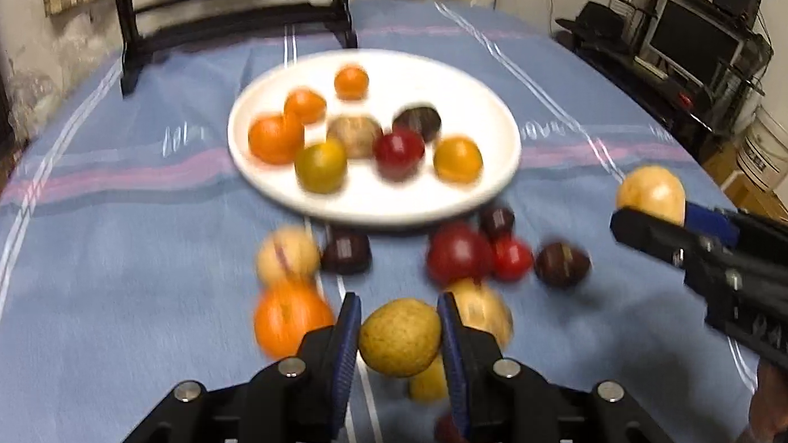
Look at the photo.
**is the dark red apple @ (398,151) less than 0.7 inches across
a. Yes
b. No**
b. No

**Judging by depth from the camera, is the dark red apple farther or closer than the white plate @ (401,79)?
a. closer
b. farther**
a. closer

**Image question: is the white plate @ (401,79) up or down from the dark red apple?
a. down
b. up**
b. up

